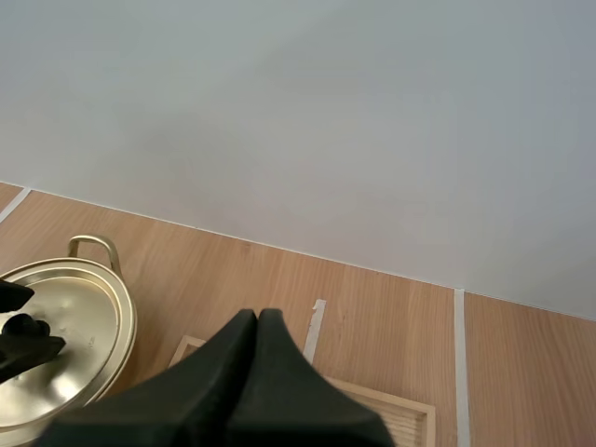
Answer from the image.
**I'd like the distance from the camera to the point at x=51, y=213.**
~49.8cm.

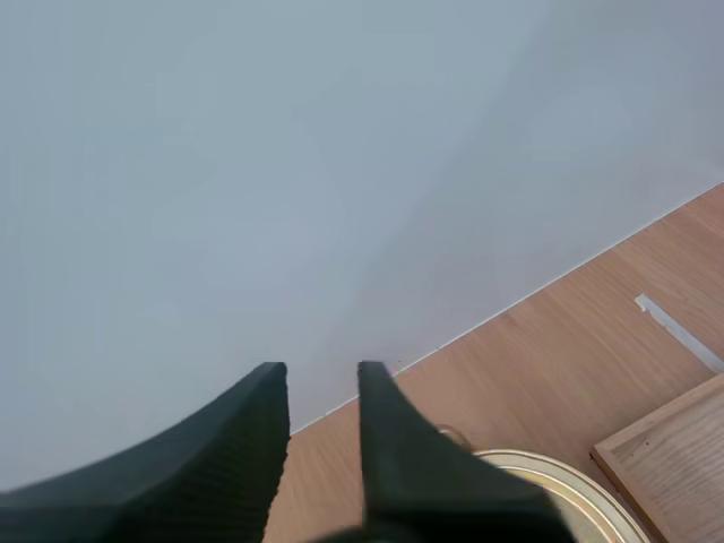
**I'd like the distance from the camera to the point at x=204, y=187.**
~22.3cm.

